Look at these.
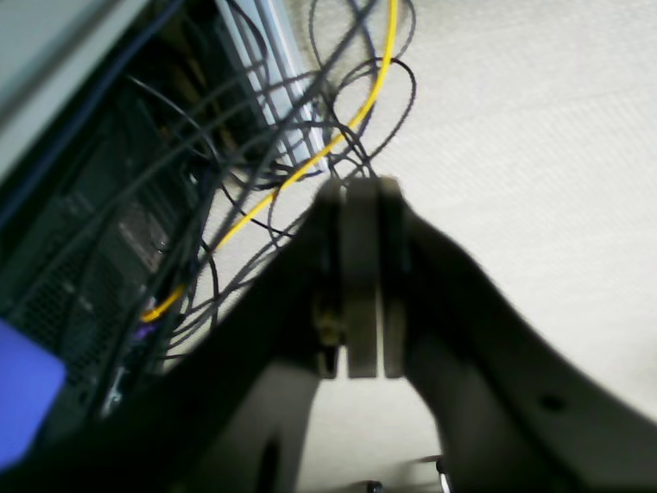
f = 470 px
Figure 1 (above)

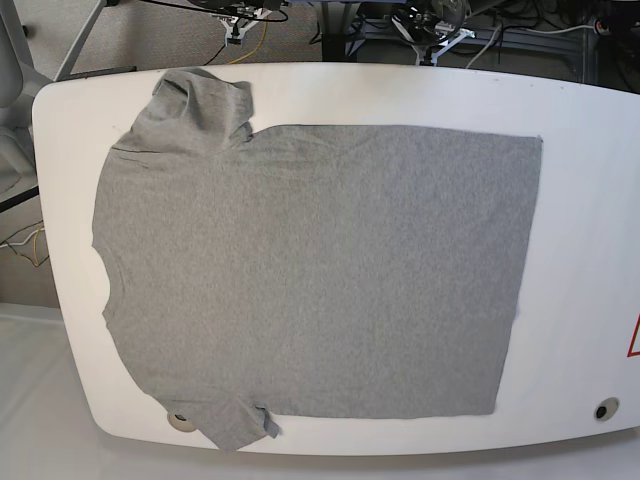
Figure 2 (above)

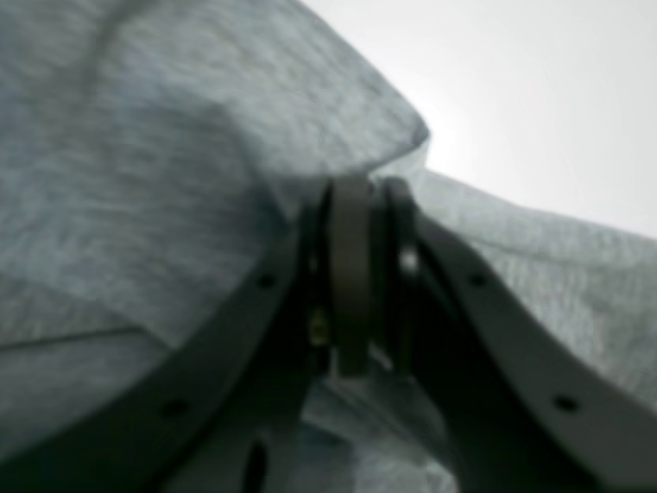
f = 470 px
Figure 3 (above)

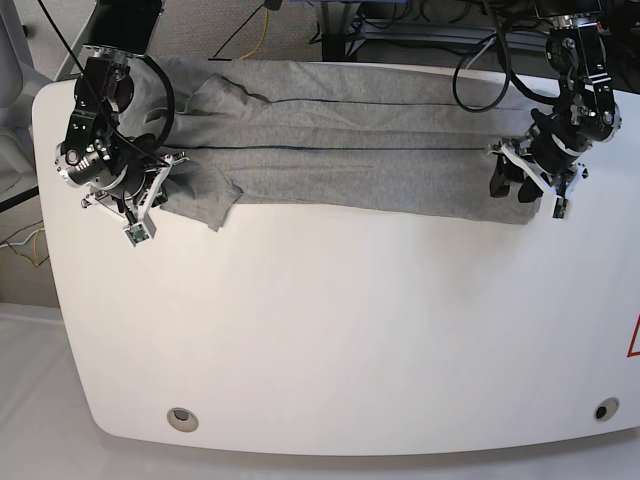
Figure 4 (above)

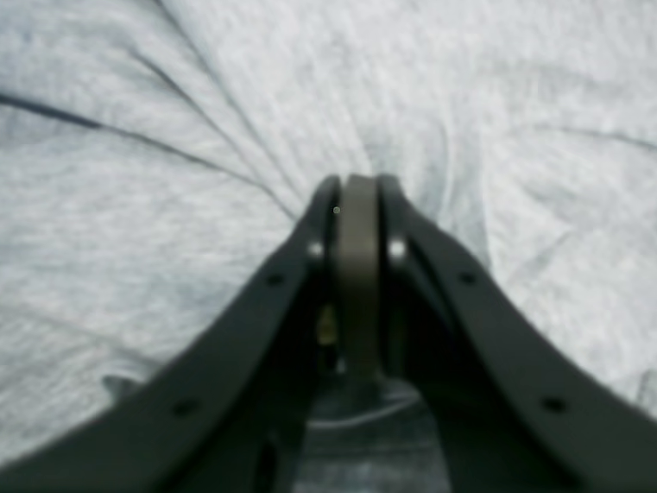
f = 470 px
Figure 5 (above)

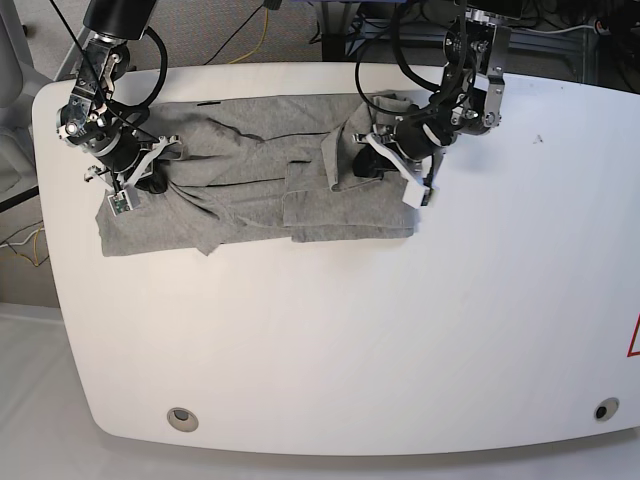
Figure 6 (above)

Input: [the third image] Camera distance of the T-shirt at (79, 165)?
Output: 14.1 centimetres.
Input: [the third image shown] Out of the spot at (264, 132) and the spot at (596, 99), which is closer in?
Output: The spot at (264, 132).
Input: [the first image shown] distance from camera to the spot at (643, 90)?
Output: 59.9 centimetres.
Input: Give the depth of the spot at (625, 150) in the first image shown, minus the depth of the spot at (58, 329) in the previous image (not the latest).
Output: 51.3 centimetres.
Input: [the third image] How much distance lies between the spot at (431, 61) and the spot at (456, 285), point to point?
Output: 10.6 centimetres.
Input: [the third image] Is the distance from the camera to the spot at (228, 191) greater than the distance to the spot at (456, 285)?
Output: Yes.
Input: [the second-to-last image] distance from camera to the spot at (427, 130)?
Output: 14.5 centimetres.
